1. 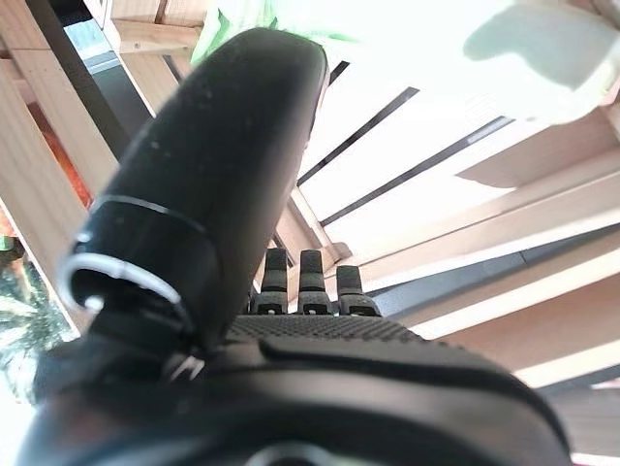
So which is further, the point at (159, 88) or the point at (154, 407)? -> the point at (159, 88)
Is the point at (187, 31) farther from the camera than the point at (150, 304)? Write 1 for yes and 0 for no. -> 1
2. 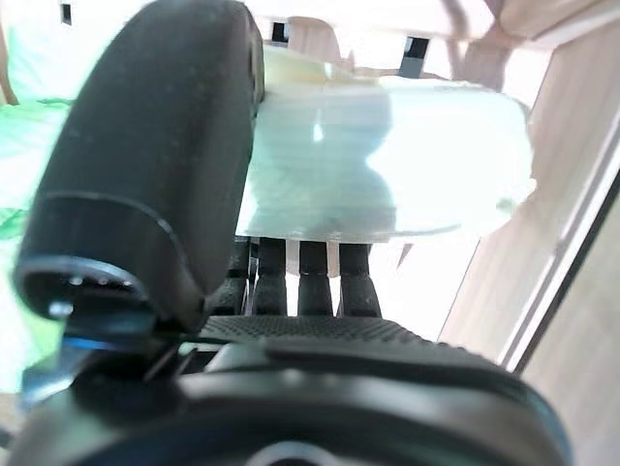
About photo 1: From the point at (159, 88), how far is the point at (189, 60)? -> about 71 millimetres
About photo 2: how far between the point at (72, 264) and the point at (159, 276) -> about 13 millimetres
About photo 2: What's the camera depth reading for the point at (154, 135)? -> about 55 millimetres
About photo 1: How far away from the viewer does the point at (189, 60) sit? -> about 419 millimetres
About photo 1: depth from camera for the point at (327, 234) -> about 462 millimetres
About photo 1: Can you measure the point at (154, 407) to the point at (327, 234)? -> about 426 millimetres
